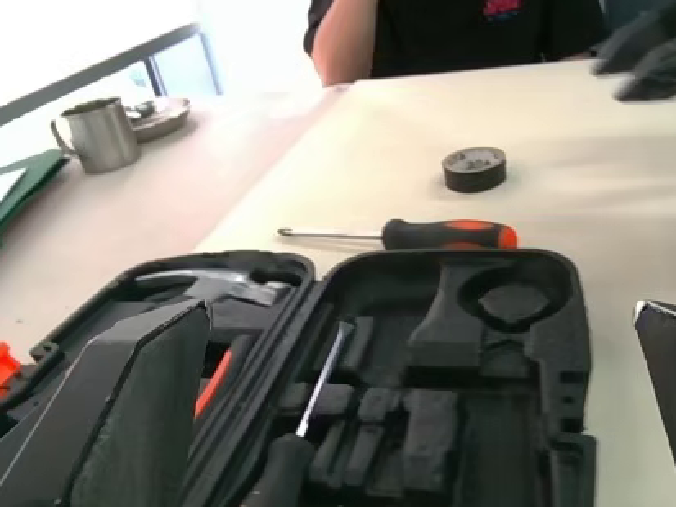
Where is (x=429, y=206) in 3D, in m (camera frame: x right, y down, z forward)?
(0.070, -0.035, 0.494)

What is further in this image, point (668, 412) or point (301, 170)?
point (301, 170)

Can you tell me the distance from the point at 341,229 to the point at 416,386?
212mm

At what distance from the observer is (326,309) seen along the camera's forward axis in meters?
0.344

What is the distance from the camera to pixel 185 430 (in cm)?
9.2

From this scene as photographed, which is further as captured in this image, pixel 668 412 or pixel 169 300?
pixel 169 300

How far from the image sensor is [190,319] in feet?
0.313

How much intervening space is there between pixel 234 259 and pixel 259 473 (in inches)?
6.93

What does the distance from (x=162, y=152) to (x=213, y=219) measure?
24.2cm

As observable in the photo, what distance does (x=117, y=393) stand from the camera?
0.070 metres

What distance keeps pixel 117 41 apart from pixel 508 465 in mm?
1294

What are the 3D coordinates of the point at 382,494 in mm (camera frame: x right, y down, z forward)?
(16, 90, 235)

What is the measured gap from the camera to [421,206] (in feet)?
1.629

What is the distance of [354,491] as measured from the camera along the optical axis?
239 millimetres

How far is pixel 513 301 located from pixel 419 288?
55 millimetres

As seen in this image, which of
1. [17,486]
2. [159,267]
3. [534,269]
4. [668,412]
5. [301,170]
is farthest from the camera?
[301,170]

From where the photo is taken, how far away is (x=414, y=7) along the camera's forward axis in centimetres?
94.3

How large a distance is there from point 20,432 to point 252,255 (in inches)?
13.27

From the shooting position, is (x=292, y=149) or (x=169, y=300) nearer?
(x=169, y=300)

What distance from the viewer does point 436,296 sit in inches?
12.93

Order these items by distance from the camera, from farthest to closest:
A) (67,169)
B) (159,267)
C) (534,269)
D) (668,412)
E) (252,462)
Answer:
(67,169), (159,267), (534,269), (252,462), (668,412)

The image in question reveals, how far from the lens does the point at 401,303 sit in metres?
0.356

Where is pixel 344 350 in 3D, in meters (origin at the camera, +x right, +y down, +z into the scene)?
(0.003, 0.048, 0.317)
